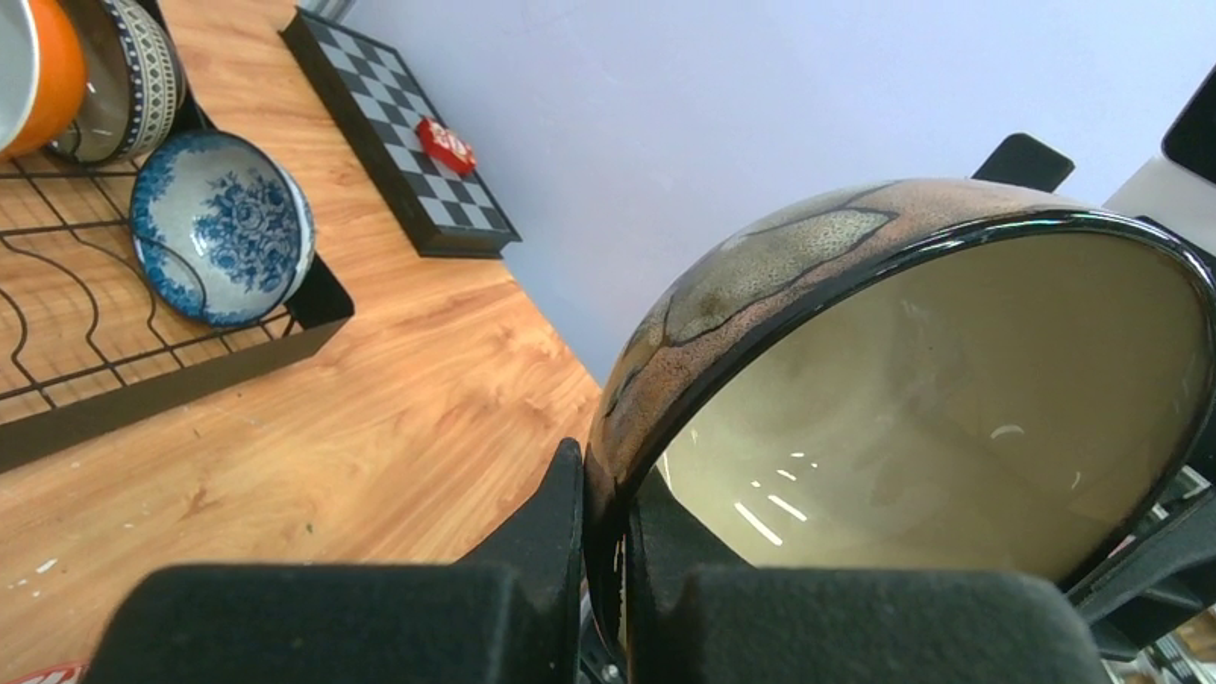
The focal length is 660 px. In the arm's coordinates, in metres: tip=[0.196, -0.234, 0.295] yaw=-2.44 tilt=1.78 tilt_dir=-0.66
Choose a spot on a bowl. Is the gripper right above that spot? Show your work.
Bowl: pixel (222, 231)
Where the gripper would land: (607, 452)
Offset right in the picture ~ -0.142 m
Offset up in the picture ~ 0.302 m
Picture right, in the arm's axes = (cos(yaw), sin(yaw)) = (cos(-2.44), sin(-2.44)) = (-0.764, -0.645)
Picture up, in the arm's axes = (-sin(yaw), cos(yaw)) = (0.645, -0.764)
Move = offset right * picture right + offset up * picture up = -0.142 * (-0.764, -0.645) + 0.302 * (0.645, -0.764) = (0.303, -0.139) m
Goal = tip + move = (0.196, -0.234) + (0.303, -0.139) = (0.499, -0.373) m
Length of the move = sqrt(0.303**2 + (-0.139)**2) = 0.333 m
Lined up (within 0.02 m)? 0.333 >= 0.02, so no
